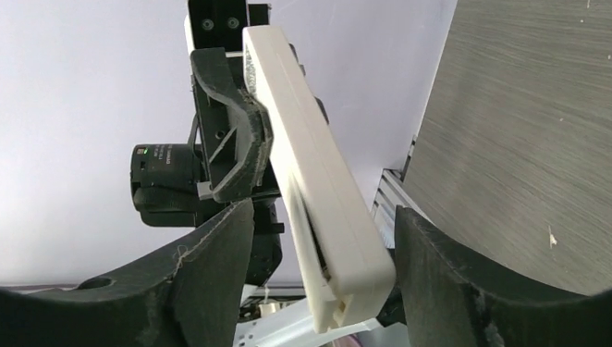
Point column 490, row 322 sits 0.060 m from the camera.
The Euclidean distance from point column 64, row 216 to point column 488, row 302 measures 0.795 m.
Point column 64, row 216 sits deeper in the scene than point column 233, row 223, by 0.594 m.
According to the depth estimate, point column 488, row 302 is 0.061 m from the camera.
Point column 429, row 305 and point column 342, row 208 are 0.047 m apart.
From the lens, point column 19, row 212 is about 0.699 m away.
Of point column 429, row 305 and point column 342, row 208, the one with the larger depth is point column 342, row 208.
